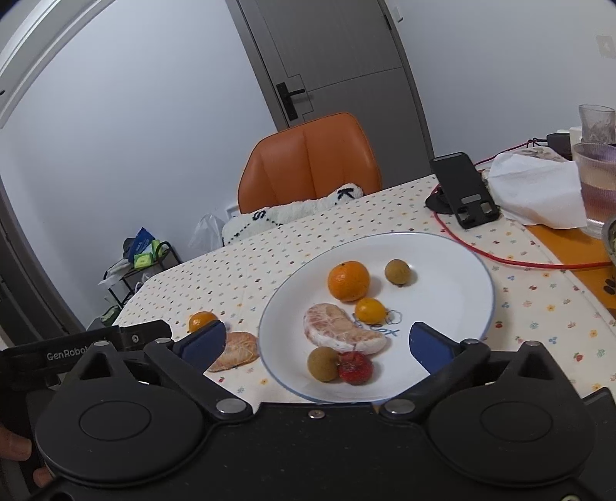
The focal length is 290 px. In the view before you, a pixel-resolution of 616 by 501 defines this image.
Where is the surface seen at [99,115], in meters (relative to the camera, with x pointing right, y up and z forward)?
(-1.487, 0.950, 1.373)

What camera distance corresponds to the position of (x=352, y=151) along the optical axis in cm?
71.8

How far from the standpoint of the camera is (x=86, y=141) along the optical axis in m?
1.436

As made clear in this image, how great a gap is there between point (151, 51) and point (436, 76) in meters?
1.679

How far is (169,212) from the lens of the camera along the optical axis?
175.6 cm

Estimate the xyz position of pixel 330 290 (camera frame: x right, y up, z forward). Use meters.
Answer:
(0.013, -0.035, 0.287)

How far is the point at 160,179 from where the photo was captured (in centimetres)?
164.5

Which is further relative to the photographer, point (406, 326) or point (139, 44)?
point (139, 44)

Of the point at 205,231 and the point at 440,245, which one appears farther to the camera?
the point at 205,231

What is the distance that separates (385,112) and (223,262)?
1.462 meters

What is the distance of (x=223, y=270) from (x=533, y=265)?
45.5 cm

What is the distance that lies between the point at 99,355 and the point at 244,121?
1717 mm

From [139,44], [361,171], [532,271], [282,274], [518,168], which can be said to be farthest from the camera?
[139,44]

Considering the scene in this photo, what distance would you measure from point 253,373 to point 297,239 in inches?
10.52

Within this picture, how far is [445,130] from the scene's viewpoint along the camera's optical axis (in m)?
1.348

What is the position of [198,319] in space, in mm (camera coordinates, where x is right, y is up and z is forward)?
(-137, -75, 309)

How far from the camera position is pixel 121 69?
4.105 feet

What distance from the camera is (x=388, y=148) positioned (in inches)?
64.71

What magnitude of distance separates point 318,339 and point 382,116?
1.638 meters

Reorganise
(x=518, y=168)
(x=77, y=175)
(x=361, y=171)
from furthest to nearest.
(x=77, y=175)
(x=361, y=171)
(x=518, y=168)

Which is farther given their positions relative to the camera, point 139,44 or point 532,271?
point 139,44

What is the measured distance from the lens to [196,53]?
129.4 cm

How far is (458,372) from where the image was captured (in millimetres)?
68
